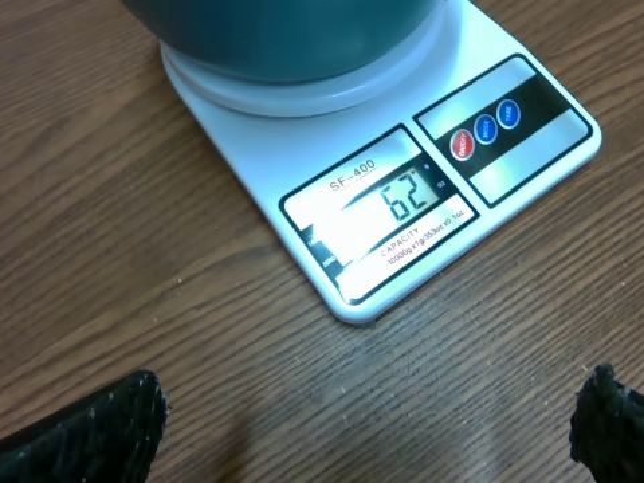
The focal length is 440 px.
the flat white scale at (269, 163) horizontal offset from tool tip: Left by 5cm.
tool tip to the flat white scale at (269, 163) along axis: 12cm.
Image-frame vertical shift to point the gripper at the flat white scale at (269, 163): Up.
